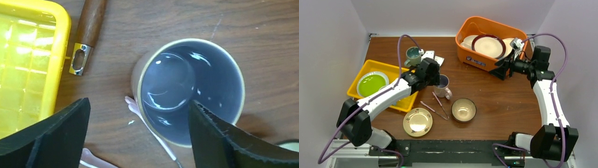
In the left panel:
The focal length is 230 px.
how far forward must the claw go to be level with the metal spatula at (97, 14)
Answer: 13.8cm.
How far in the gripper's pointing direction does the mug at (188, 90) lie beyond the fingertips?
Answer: 8.9cm.
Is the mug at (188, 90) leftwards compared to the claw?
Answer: No.
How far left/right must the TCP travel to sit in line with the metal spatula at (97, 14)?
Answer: Left 5.1cm.
